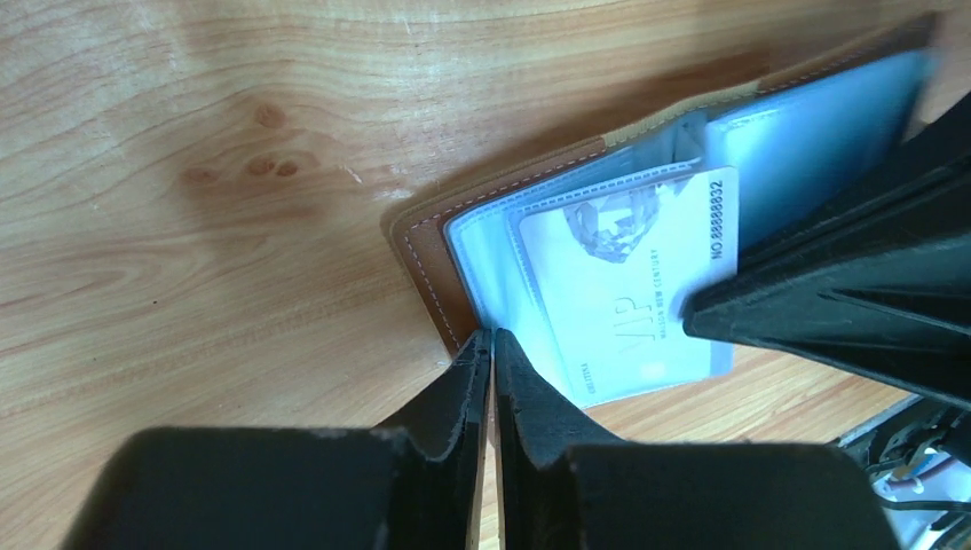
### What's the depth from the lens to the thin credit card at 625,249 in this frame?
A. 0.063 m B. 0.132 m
B

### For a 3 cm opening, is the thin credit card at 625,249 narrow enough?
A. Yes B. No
B

